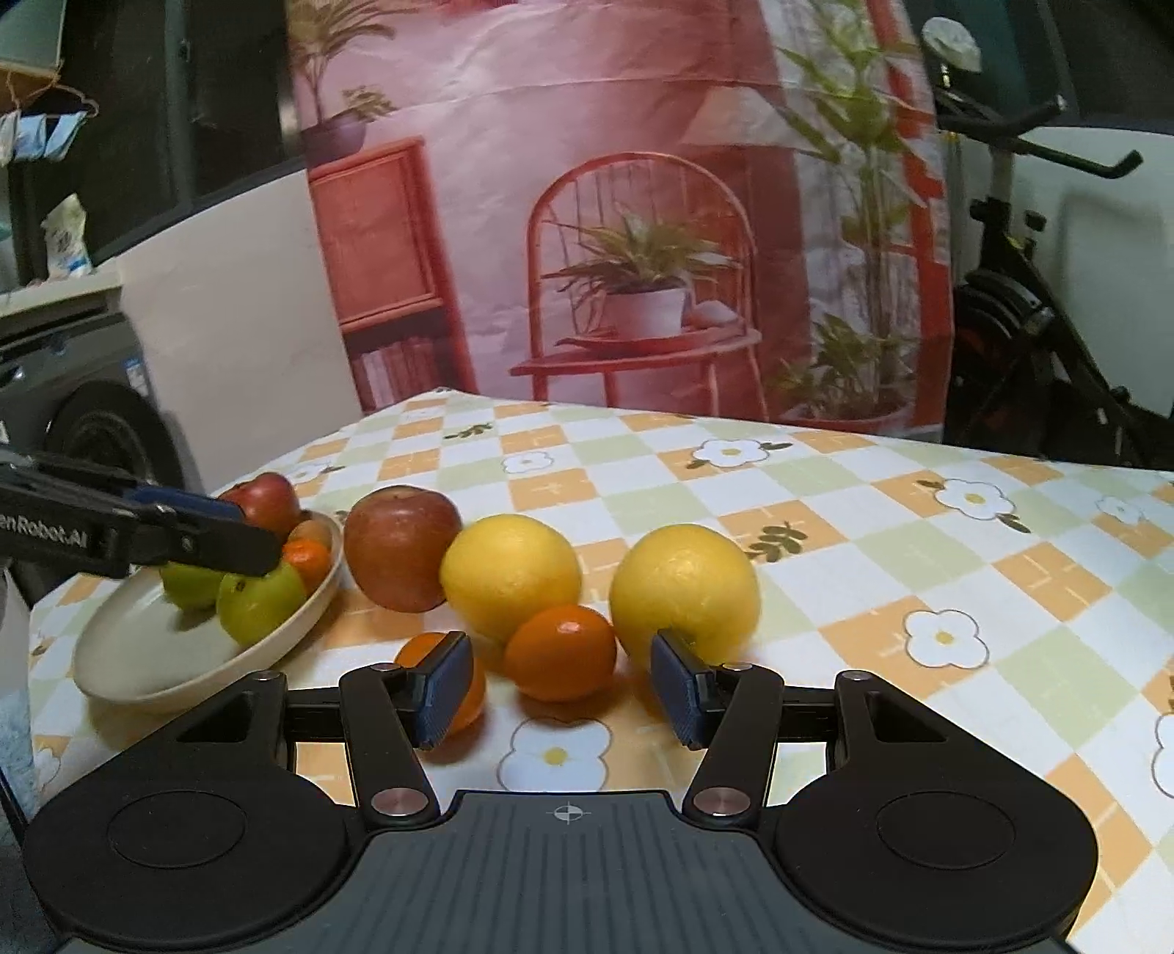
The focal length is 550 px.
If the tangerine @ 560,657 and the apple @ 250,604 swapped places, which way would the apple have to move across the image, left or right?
right
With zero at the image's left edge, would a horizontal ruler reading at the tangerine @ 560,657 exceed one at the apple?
yes
